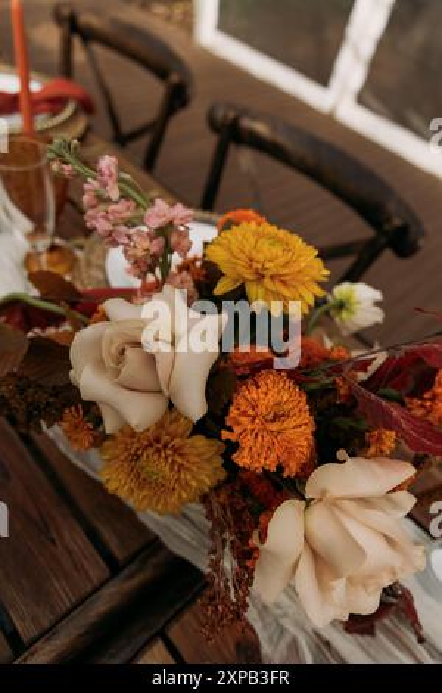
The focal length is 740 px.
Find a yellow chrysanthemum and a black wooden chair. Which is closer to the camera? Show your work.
Yellow chrysanthemum: at (161, 465), depth ≈ 52.7 cm
Black wooden chair: at (326, 174), depth ≈ 109.6 cm
Depths: 52.7 < 109.6
Answer: yellow chrysanthemum
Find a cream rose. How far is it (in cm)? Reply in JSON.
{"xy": [341, 540], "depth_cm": 49.1}
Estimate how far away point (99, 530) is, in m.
0.702
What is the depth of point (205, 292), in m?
0.600
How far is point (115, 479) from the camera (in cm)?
54.3
